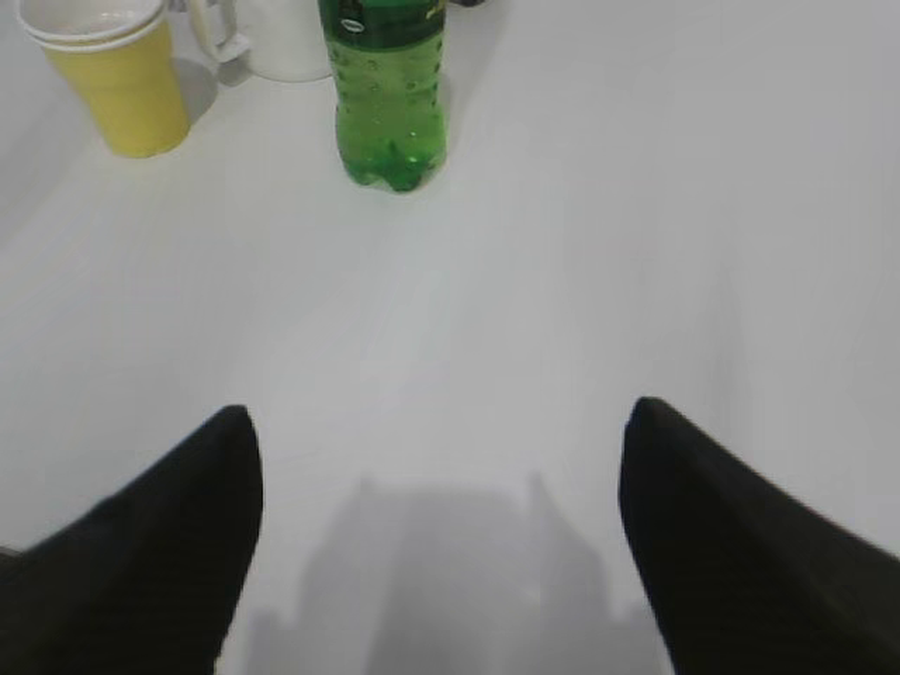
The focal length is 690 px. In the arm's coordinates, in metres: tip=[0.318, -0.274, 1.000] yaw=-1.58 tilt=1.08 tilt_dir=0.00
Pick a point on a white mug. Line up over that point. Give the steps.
White mug: at (276, 35)
Where the gripper would land: (450, 658)
Offset right in the image ≈ -0.096 m
Offset up in the image ≈ 0.322 m
Image right, in the arm's axes = (cos(yaw), sin(yaw)) = (cos(-1.58), sin(-1.58)) = (-0.009, -1.000)
Image up, in the arm's axes = (-sin(yaw), cos(yaw)) = (1.000, -0.009)
Move = offset right · image right + offset up · image up = -0.096 · (-0.009, -1.000) + 0.322 · (1.000, -0.009) = (0.323, 0.093) m
Goal = tip + move = (0.318, -0.274) + (0.323, 0.093) = (0.641, -0.181) m
Distance to move = √(0.323² + 0.093²) = 0.336 m
Lined up before the move (within 0.02 m)? 0.336 ≥ 0.02, so no
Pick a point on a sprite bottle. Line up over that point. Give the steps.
Sprite bottle: at (386, 42)
Where the gripper would land: (450, 658)
Offset right in the image ≈ -0.025 m
Offset up in the image ≈ 0.231 m
Image right, in the arm's axes = (cos(yaw), sin(yaw)) = (cos(-1.58), sin(-1.58)) = (-0.009, -1.000)
Image up, in the arm's axes = (-sin(yaw), cos(yaw)) = (1.000, -0.009)
Move = offset right · image right + offset up · image up = -0.025 · (-0.009, -1.000) + 0.231 · (1.000, -0.009) = (0.231, 0.023) m
Goal = tip + move = (0.318, -0.274) + (0.231, 0.023) = (0.549, -0.251) m
Distance to move = √(0.231² + 0.023²) = 0.232 m
Lined up before the move (within 0.02 m)? 0.232 ≥ 0.02, so no
